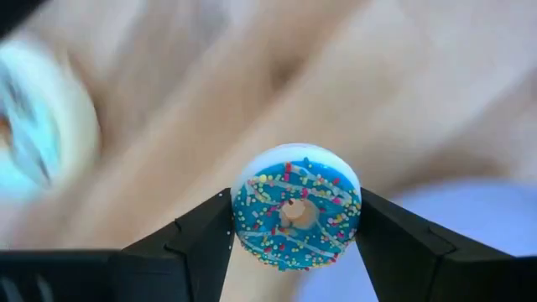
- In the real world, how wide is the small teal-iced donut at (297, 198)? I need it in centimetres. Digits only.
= 4.2
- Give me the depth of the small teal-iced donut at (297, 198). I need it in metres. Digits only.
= 0.087
